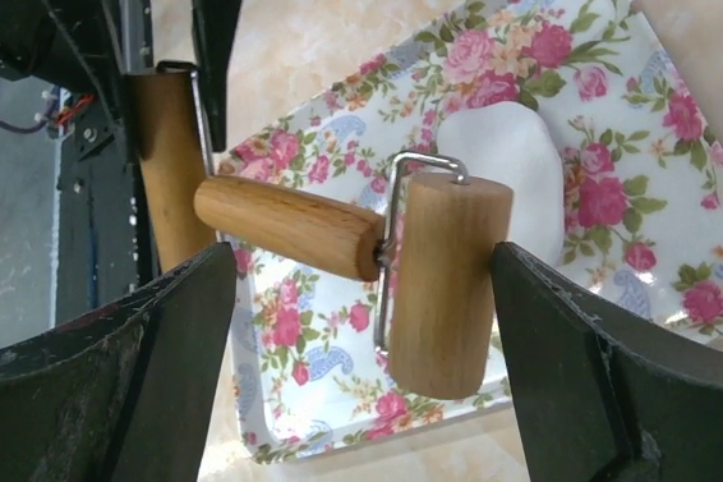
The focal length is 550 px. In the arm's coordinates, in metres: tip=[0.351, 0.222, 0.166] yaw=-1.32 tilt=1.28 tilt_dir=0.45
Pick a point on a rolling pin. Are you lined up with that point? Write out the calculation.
Rolling pin: pixel (312, 229)
Going straight down, the gripper lands at: (388, 263)
Offset right in the image ≈ -0.030 m
Offset up in the image ≈ 0.014 m
Image right, in the arm's axes = (cos(yaw), sin(yaw)) = (cos(-1.32), sin(-1.32)) = (0.248, -0.969)
Image up, in the arm's axes = (-sin(yaw), cos(yaw)) = (0.969, 0.248)
Move = offset right * image right + offset up * image up = -0.030 * (0.248, -0.969) + 0.014 * (0.969, 0.248) = (0.006, 0.033) m
New position = tip + move = (0.351, 0.222) + (0.006, 0.033) = (0.357, 0.255) m
Distance to move = sqrt(0.006^2 + 0.033^2) = 0.034 m
Lined up (within 0.02 m)? 0.034 >= 0.02, so no
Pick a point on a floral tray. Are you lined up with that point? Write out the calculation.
Floral tray: pixel (546, 44)
Going straight down, the gripper lands at: (388, 263)
Offset right in the image ≈ 0.022 m
Offset up in the image ≈ 0.143 m
Image right, in the arm's axes = (cos(yaw), sin(yaw)) = (cos(-1.32), sin(-1.32)) = (0.248, -0.969)
Image up, in the arm's axes = (-sin(yaw), cos(yaw)) = (0.969, 0.248)
Move = offset right * image right + offset up * image up = 0.022 * (0.248, -0.969) + 0.143 * (0.969, 0.248) = (0.144, 0.014) m
New position = tip + move = (0.351, 0.222) + (0.144, 0.014) = (0.495, 0.236) m
Distance to move = sqrt(0.144^2 + 0.014^2) = 0.145 m
Lined up (within 0.02 m)? 0.145 >= 0.02, so no
